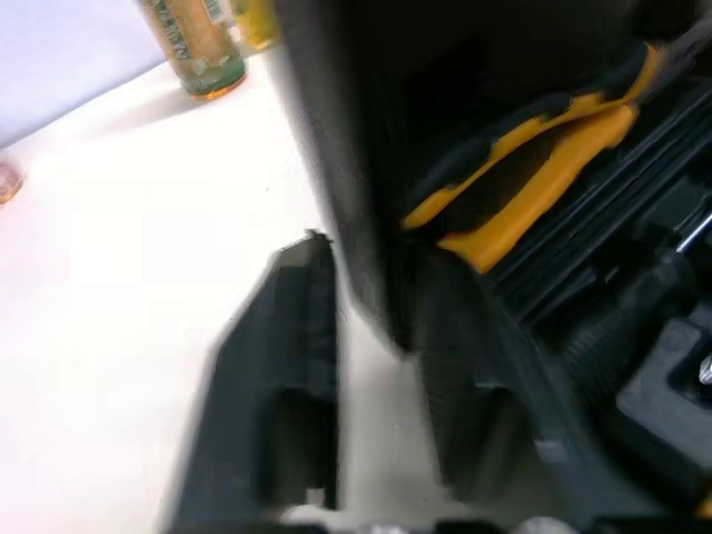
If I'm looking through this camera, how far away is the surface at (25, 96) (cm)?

Around 39.8 cm

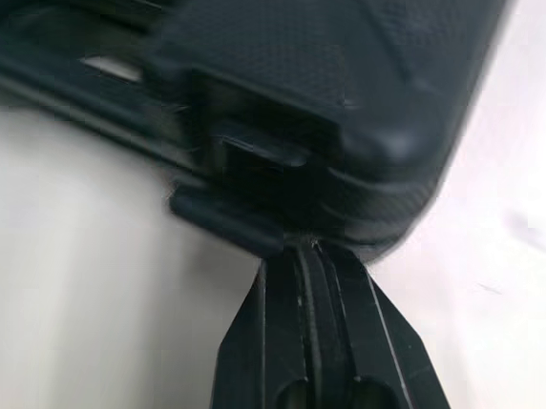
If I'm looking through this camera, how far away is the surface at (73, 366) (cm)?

Around 10.4 cm

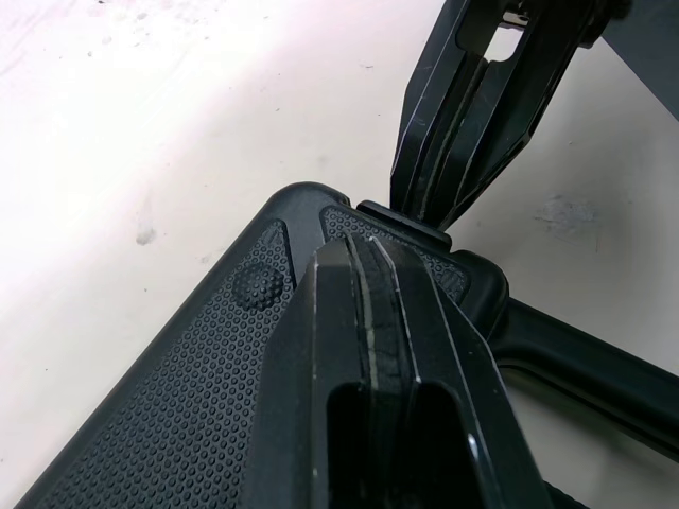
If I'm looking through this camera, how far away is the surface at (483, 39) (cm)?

Around 10.8 cm

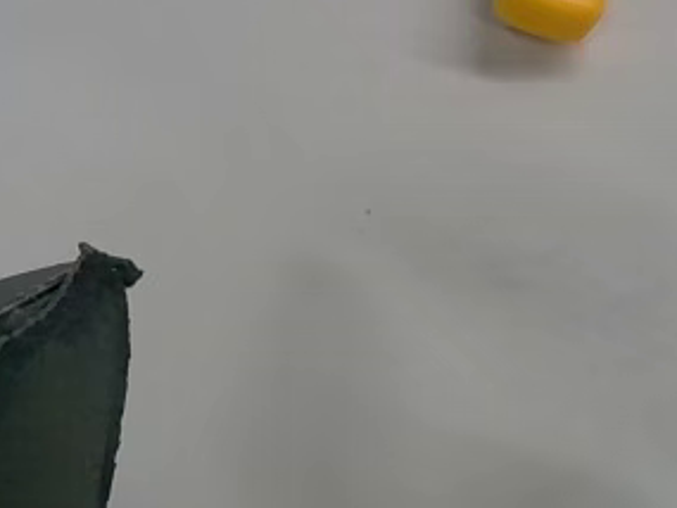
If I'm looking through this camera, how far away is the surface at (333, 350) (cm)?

Around 13.9 cm

